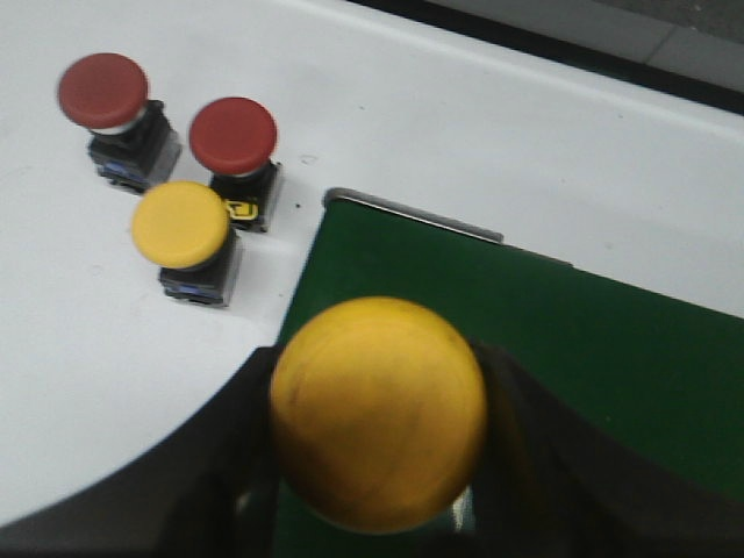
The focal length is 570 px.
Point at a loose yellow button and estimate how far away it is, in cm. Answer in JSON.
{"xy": [179, 224], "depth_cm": 23.3}
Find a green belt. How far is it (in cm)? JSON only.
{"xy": [582, 337], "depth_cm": 23.9}
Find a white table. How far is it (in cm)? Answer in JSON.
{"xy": [465, 116], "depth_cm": 35.2}
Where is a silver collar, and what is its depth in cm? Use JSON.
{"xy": [140, 116], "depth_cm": 26.2}
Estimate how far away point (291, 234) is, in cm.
31.6
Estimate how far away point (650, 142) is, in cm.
35.7
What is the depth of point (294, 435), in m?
0.10
